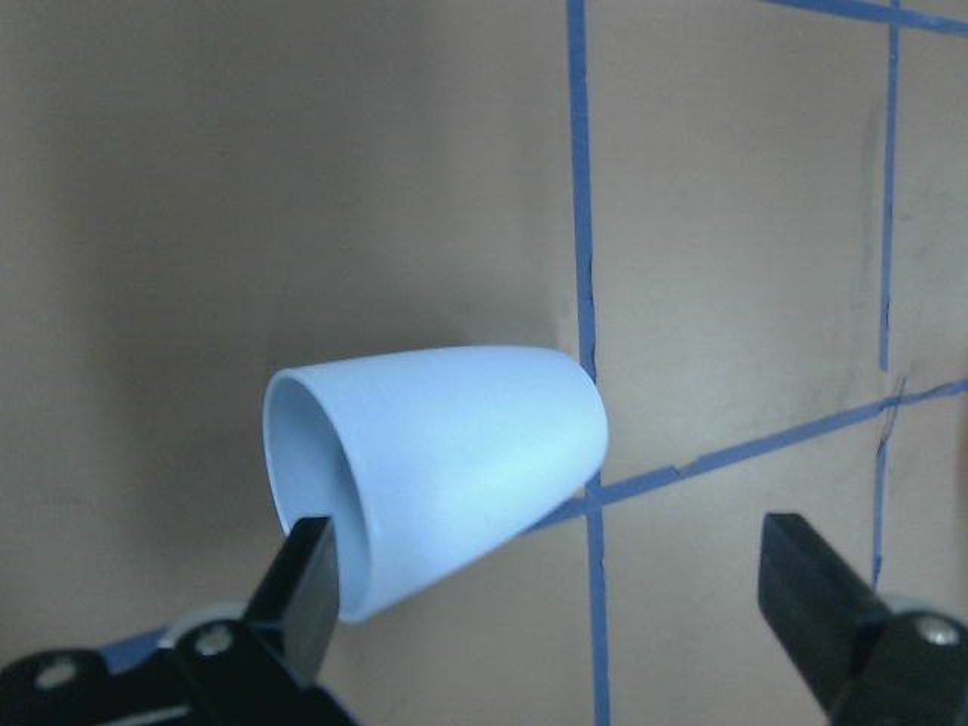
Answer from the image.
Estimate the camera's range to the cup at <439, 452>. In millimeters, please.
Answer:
about 213 mm
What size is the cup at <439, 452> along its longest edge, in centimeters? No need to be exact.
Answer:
about 12 cm
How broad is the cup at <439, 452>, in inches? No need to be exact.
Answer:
about 3 in
